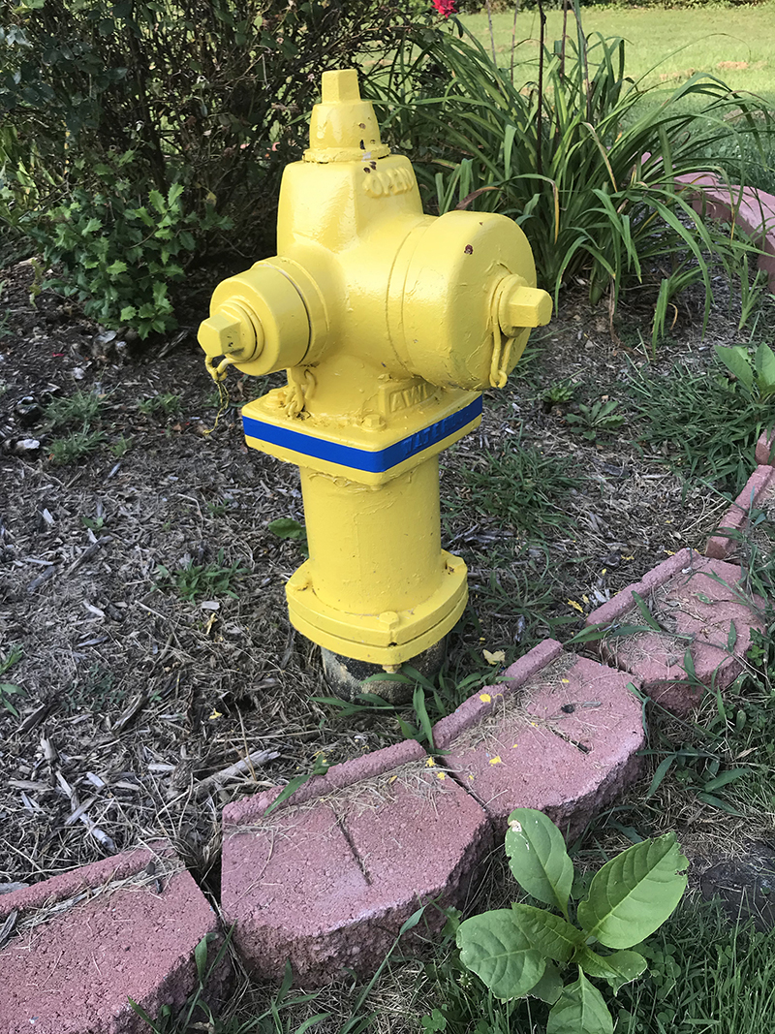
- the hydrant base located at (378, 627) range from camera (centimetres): 161
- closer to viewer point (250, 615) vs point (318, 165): point (318, 165)
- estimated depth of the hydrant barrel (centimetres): 143
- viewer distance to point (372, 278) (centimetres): 133
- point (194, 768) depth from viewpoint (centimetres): 164
